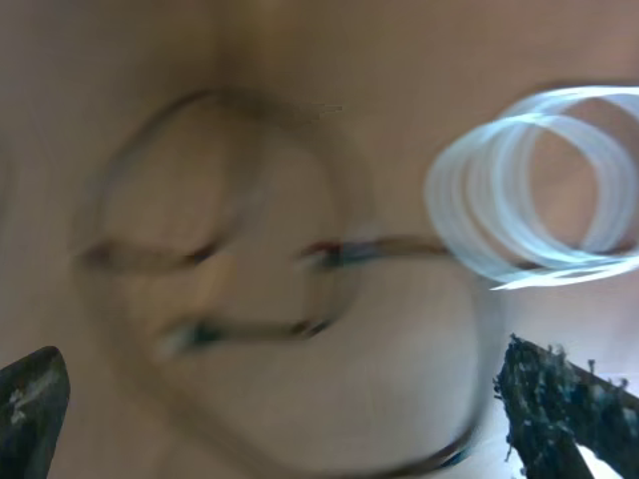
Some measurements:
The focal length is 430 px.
Need depth of the spot at [184, 256] from the camera.
A) 28.5 centimeters
B) 14.4 centimeters
C) 10.2 centimeters
D) 20.2 centimeters
A)

is the camera less than 10 centimeters away from the spot at [449, 297]
A) No
B) Yes
A)

Need depth of the spot at [99, 51] from the camera.
A) 59.4 centimeters
B) 29.0 centimeters
C) 14.2 centimeters
D) 6.9 centimeters
B)

What distance is there between the spot at [184, 256] and the spot at [180, 268]?
A) 1.9 centimeters
B) 0.9 centimeters
B)

What's the distance to the spot at [621, 201] from the camera position?
A) 17.8 centimeters
B) 25.4 centimeters
C) 36.3 centimeters
D) 51.9 centimeters
B)

